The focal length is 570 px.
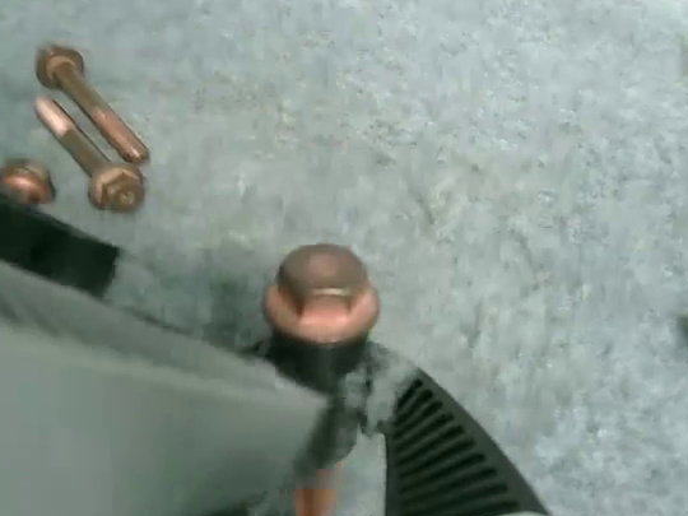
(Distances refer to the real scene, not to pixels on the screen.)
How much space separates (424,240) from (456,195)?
29 mm

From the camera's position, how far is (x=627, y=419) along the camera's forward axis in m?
0.18

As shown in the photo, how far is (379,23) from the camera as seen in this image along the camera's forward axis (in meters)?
0.31

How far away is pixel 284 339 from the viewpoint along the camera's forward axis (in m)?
0.11

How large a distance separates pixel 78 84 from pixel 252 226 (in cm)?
10.5

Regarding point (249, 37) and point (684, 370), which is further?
point (249, 37)

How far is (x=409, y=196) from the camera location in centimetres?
23.2

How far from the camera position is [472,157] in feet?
0.82

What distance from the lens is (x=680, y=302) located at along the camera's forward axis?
21.0 cm

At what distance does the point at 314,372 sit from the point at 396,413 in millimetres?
17

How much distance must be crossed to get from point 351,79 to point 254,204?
0.306 ft

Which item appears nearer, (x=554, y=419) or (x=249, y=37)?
(x=554, y=419)

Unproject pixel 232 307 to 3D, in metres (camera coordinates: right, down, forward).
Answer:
(-0.037, 0.017, 0.194)

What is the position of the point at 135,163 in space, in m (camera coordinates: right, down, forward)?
(-0.083, -0.037, 0.229)

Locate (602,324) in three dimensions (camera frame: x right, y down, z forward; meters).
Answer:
(0.090, 0.023, 0.201)

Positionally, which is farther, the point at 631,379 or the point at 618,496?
the point at 631,379

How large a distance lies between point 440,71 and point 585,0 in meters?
0.12

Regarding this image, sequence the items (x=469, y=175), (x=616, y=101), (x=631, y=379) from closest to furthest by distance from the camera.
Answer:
(x=631, y=379) → (x=469, y=175) → (x=616, y=101)

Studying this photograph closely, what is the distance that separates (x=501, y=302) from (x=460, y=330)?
0.02 m

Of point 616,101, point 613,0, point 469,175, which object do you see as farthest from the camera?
point 613,0

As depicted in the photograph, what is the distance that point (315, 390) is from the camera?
0.11 meters

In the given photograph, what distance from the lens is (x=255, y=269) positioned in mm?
204

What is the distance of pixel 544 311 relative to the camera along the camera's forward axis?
0.666ft
